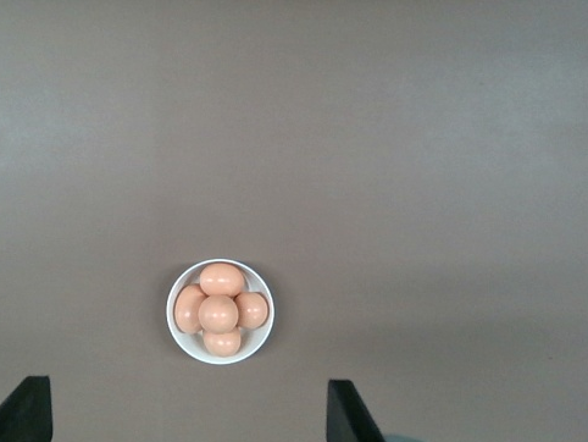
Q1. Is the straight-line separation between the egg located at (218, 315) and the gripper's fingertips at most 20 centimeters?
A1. Nope.

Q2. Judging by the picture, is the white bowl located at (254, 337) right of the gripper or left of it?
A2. right

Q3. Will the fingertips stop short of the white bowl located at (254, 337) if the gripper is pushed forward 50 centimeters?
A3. Nope.

